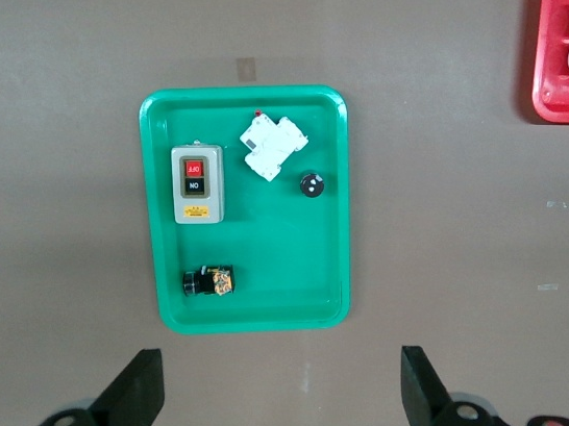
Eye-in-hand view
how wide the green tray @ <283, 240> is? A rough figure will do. About 261 mm.
